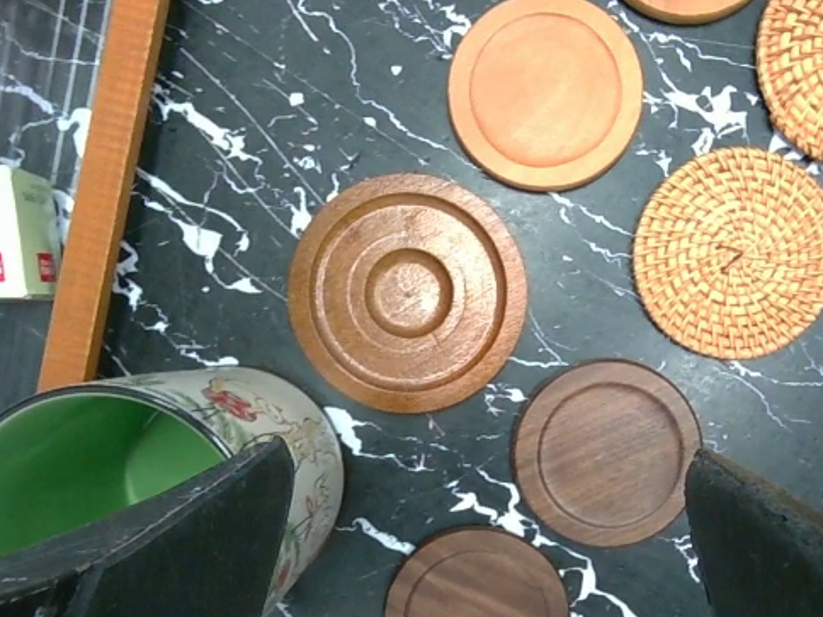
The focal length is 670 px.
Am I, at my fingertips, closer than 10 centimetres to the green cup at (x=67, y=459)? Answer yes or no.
no
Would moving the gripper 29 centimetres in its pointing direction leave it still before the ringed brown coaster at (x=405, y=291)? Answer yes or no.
no
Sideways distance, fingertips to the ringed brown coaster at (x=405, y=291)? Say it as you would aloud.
four centimetres left
